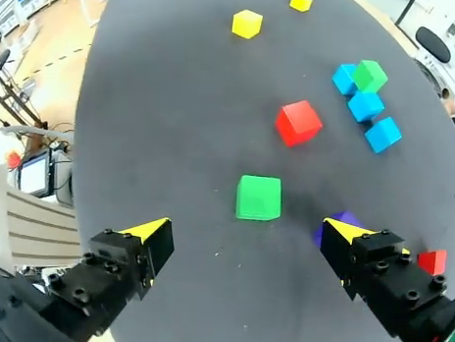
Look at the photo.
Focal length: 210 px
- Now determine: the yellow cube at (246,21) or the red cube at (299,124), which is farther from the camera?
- The yellow cube is more distant.
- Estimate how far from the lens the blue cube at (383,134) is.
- Its depth is about 0.200 m.
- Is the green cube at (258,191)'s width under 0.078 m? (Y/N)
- Y
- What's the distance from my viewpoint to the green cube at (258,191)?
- 0.146 m, roughly.
